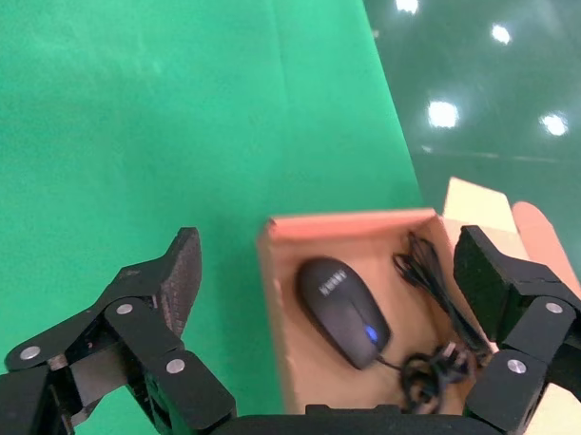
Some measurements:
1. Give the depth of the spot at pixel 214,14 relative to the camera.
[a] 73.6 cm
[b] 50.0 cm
b
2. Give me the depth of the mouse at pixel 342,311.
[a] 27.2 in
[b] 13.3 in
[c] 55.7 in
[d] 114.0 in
b
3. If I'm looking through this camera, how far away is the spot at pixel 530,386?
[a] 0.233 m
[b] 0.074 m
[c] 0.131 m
b
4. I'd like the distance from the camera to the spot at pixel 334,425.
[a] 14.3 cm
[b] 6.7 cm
b
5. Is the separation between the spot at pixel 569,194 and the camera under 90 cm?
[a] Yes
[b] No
a
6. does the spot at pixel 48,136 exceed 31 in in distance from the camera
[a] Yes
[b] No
b
